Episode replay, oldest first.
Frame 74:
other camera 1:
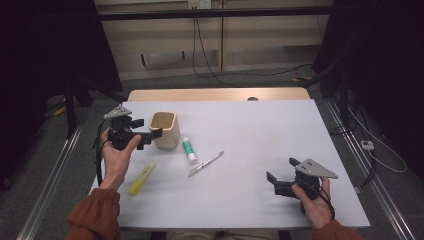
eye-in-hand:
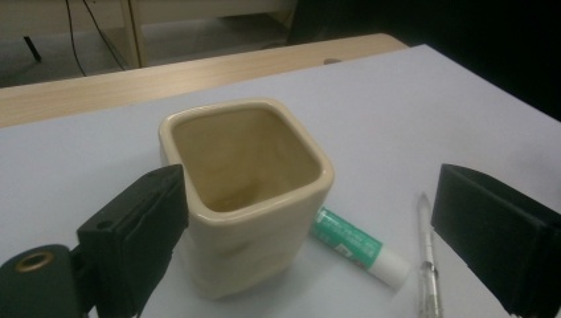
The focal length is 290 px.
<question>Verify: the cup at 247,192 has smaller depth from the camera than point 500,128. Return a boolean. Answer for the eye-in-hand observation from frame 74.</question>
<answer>True.</answer>
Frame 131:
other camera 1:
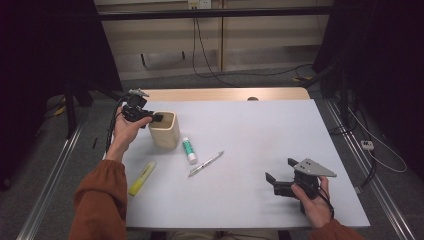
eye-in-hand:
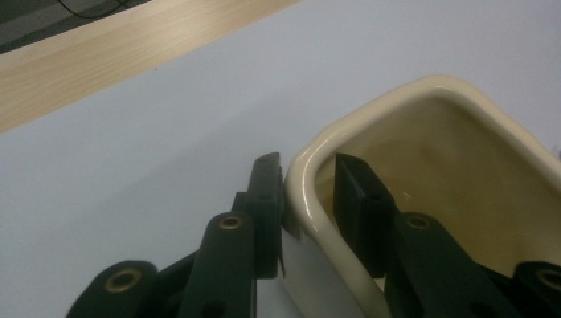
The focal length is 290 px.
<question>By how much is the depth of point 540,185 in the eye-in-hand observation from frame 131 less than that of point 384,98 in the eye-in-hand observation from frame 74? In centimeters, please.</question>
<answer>35.9cm.</answer>
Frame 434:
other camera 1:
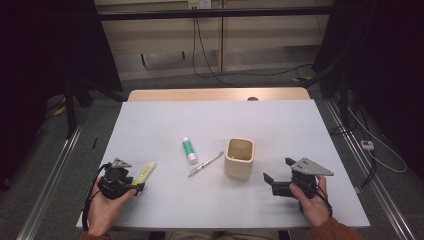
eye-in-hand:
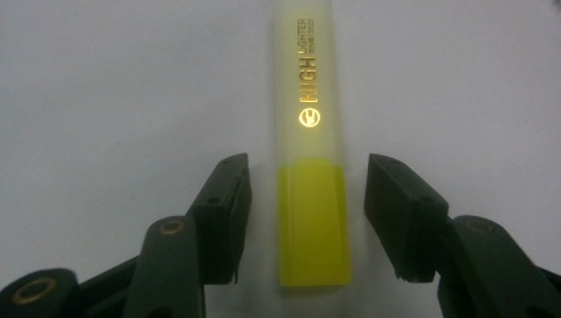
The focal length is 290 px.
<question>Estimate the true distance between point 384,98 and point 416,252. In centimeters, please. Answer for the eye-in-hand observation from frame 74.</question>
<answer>Around 25.2cm.</answer>
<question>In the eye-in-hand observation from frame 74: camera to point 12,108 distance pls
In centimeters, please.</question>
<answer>Around 30.9cm.</answer>
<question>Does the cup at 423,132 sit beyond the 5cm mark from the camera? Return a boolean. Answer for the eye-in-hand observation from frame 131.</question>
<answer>True.</answer>
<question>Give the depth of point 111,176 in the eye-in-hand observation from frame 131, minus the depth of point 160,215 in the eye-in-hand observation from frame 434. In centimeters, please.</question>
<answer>7.3cm.</answer>
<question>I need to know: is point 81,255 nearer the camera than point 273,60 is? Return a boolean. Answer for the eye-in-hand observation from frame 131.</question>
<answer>True.</answer>
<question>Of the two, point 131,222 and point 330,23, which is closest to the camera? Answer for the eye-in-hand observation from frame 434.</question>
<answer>Point 131,222.</answer>
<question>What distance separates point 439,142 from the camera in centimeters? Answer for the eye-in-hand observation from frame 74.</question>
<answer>Around 38.5cm.</answer>
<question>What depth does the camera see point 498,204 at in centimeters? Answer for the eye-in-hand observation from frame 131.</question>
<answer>Around 9.2cm.</answer>
